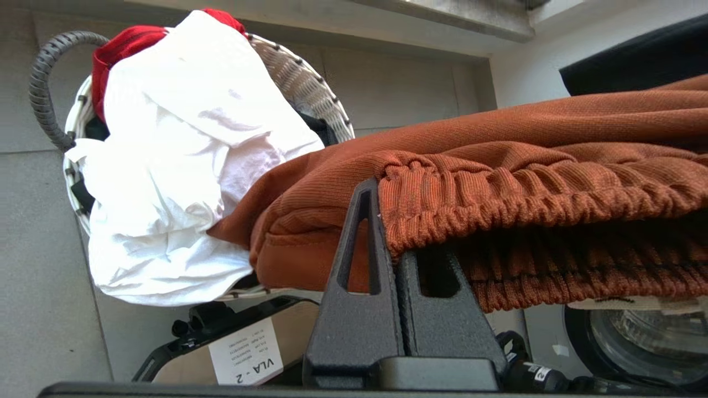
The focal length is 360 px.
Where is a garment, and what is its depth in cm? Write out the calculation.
Pixel: (183, 156)
Endpoints: (109, 294), (252, 48)
Size in pixels = √((252 - 109)² + (294 - 48)²) = 285 px
Real size ≈ 32.6 cm
Distance from the camera = focal length × real size / size in pixels = 360 × 32.6 / 285 = 41.2 cm
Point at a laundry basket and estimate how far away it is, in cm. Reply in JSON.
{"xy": [306, 90], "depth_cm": 62.3}
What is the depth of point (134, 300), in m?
0.41
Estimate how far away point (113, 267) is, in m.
0.39
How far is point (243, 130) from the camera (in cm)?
42.4
